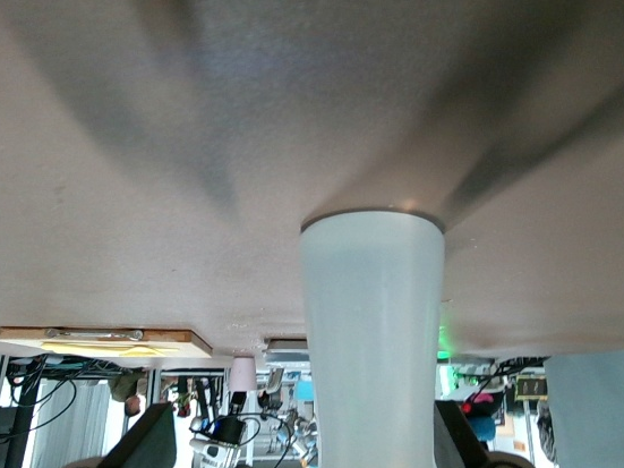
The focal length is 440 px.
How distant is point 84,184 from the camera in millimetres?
167

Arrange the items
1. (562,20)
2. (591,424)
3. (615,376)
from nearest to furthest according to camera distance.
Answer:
1. (562,20)
2. (615,376)
3. (591,424)

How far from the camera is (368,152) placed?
14.1 centimetres

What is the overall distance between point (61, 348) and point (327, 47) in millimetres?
684

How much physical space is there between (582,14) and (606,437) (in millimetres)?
2055

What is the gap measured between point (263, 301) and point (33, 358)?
0.97 metres

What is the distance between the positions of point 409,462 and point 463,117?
138 mm

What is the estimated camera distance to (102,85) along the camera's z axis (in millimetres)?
111

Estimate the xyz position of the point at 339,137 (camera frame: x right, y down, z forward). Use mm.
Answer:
(8, -29, 133)

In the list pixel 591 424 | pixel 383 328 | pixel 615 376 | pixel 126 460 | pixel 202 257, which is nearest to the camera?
pixel 126 460

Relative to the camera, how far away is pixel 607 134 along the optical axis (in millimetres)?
127

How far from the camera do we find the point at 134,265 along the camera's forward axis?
0.28 meters

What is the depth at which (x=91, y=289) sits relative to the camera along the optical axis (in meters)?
0.35

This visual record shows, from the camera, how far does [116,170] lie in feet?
0.51

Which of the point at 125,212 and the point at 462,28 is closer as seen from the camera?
the point at 462,28

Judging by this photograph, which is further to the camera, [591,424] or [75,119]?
[591,424]

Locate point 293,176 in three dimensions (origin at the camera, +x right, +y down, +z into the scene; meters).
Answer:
(-0.006, -0.021, 0.158)

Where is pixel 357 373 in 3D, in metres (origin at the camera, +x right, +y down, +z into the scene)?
(0.019, 0.059, 0.182)

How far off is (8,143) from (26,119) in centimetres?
1.9

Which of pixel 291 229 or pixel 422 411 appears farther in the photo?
pixel 291 229

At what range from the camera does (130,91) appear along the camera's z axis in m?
0.11

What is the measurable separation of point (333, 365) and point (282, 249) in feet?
0.25

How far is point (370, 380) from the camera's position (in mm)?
180
